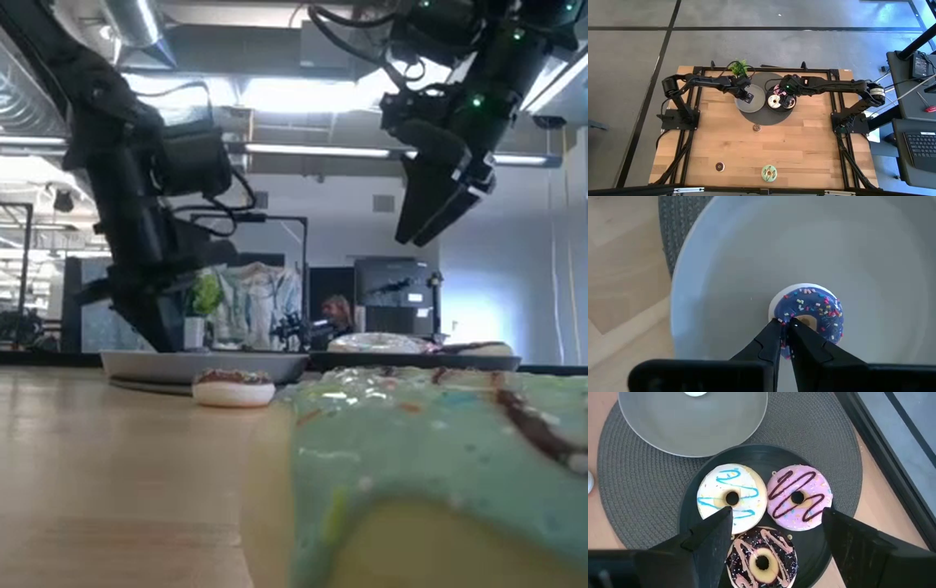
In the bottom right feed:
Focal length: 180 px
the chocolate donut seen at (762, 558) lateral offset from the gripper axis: left 1 cm
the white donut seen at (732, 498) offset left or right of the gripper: left 5 cm
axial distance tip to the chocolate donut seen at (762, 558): 7 cm
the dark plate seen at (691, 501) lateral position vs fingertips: left 10 cm
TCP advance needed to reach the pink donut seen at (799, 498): 11 cm
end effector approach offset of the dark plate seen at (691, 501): 10 cm
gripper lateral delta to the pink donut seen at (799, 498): right 4 cm
